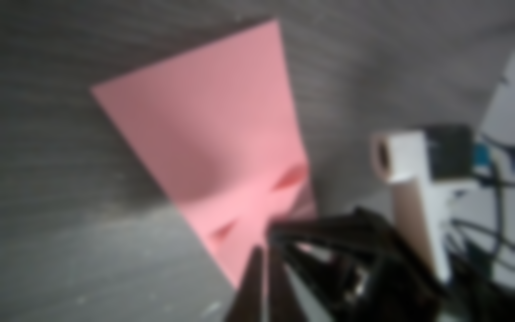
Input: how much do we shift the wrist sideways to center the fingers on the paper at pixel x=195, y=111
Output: left by 1.4 inches
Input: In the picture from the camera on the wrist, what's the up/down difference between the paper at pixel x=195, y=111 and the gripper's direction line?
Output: up by 2.5 inches
